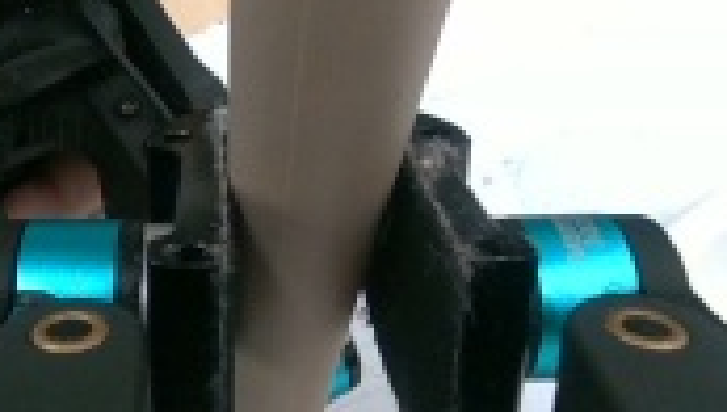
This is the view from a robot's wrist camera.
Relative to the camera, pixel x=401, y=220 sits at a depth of 9.5 centimetres.
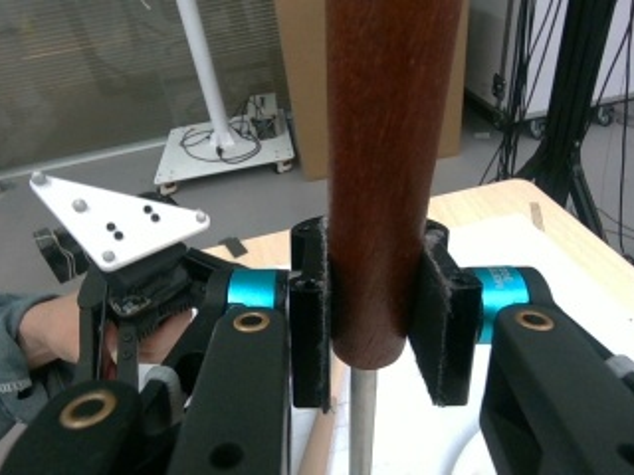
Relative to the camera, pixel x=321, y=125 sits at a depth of 184.3 centimetres.
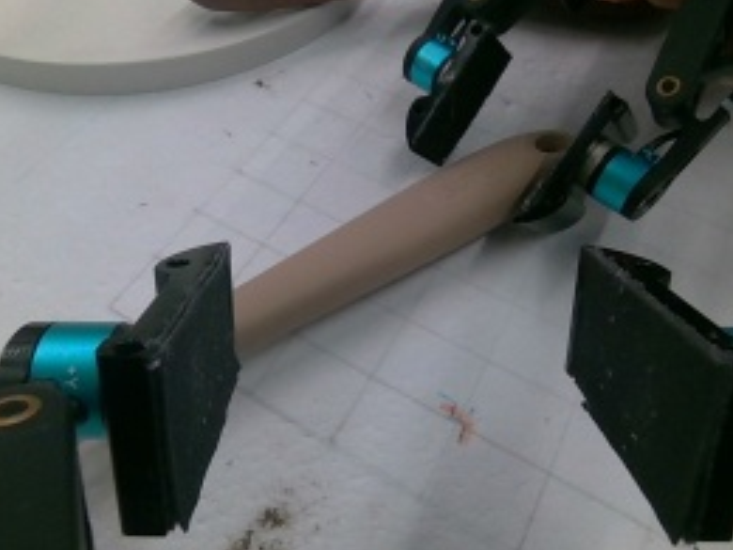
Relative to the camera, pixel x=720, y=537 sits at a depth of 7.5 centimetres.
